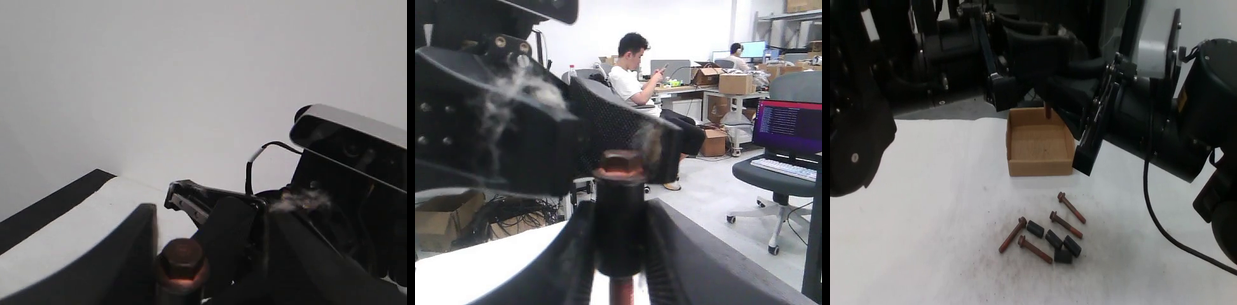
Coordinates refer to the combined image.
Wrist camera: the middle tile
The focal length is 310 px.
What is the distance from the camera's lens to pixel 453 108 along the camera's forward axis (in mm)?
114

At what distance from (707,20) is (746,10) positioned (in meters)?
0.780

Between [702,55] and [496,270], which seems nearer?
[496,270]

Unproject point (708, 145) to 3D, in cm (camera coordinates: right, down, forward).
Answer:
(91.4, 7.7, 319.9)

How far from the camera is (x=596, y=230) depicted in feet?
0.350

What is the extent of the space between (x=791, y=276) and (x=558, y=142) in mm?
1844

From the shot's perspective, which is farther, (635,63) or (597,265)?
(635,63)

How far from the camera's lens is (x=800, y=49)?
5.320m

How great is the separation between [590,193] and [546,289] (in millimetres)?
2491

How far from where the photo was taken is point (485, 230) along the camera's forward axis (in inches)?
69.24

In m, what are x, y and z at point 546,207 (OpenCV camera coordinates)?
(-0.463, 0.451, 2.004)

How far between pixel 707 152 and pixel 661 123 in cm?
323.1

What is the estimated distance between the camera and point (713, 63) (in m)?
3.634

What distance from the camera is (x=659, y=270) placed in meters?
0.085

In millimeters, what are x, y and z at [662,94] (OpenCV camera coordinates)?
(482, -480, 3456)

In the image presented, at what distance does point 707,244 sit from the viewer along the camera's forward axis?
664mm

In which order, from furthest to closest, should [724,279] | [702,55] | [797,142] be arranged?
[702,55] > [797,142] > [724,279]

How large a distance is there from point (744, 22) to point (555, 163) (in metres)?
5.906

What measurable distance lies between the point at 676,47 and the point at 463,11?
5.017 metres

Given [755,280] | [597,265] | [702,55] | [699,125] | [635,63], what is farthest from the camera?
[702,55]

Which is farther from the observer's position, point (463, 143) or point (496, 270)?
point (496, 270)

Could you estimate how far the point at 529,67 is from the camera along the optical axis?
15.7cm

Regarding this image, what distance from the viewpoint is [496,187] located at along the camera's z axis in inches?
4.06
